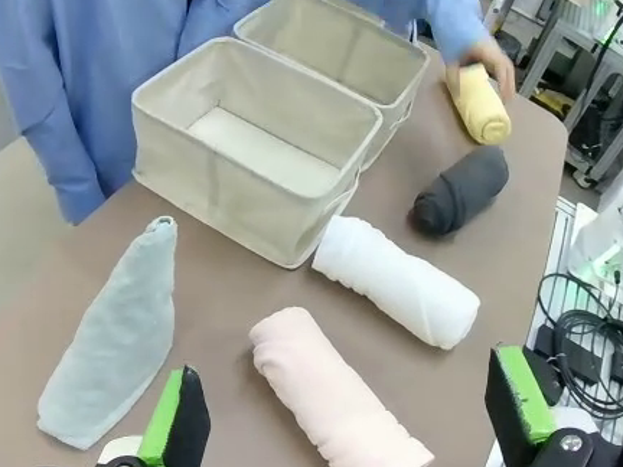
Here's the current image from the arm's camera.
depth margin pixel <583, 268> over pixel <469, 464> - 444 mm
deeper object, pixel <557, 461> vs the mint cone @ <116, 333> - the mint cone @ <116, 333>
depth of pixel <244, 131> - 803 mm
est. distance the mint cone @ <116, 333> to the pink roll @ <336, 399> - 225 mm
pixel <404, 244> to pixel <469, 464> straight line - 324 mm
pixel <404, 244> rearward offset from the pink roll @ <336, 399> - 242 mm
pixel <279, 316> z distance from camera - 553 mm
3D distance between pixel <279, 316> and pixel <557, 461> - 482 mm
